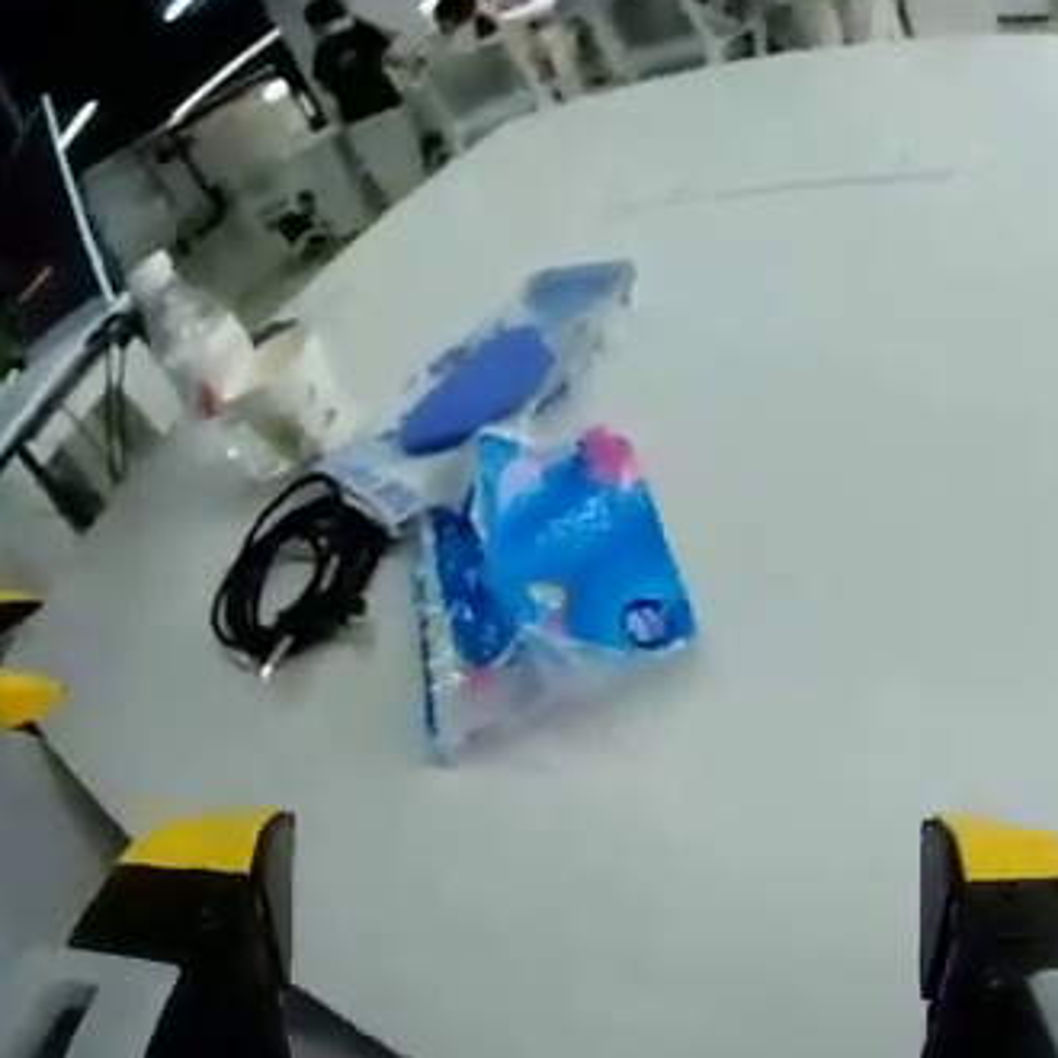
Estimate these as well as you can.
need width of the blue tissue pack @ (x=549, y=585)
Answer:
Approx. 11.1 cm
